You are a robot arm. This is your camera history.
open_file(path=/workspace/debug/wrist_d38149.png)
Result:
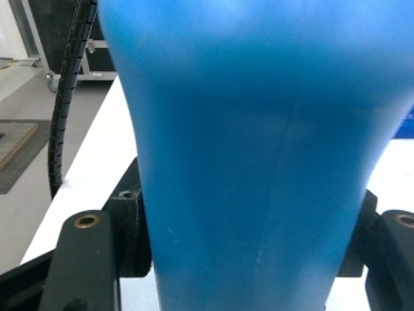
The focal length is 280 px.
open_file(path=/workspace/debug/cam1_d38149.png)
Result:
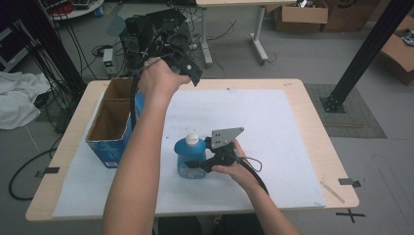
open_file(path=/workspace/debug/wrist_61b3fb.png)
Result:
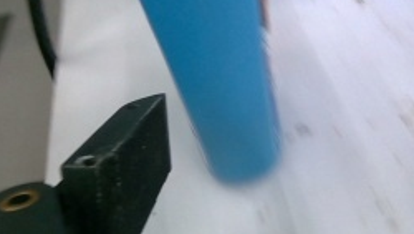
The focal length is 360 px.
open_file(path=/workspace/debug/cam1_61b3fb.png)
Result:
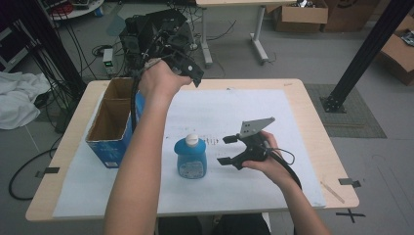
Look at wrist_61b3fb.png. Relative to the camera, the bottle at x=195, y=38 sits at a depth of 0.12 m.
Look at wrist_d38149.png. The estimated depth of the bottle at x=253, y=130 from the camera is 0.04 m.
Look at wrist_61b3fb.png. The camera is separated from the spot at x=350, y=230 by 0.18 m.
